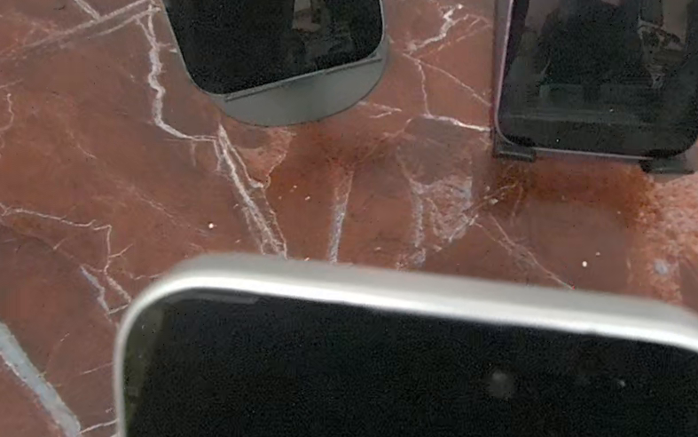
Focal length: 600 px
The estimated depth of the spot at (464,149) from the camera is 236 mm.
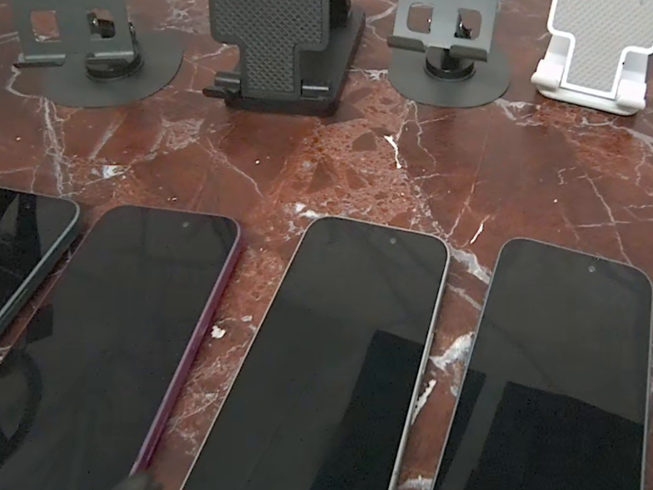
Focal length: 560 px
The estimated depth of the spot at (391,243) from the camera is 270 mm.
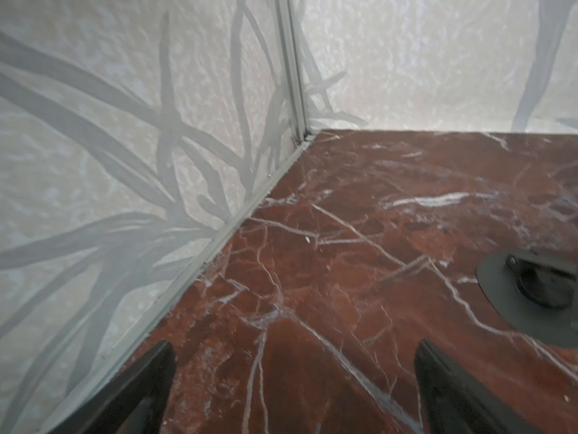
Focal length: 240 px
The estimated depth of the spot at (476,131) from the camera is 419 mm.
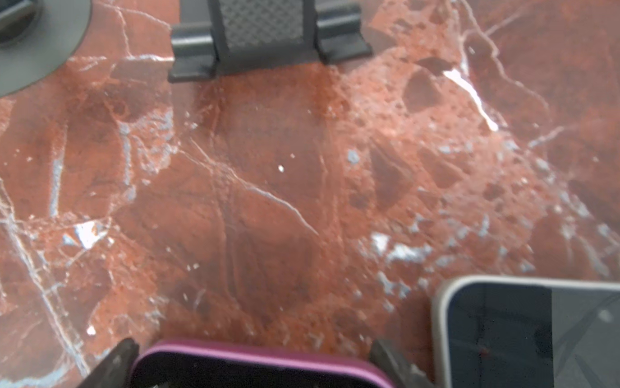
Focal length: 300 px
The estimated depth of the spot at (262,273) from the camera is 108 mm.
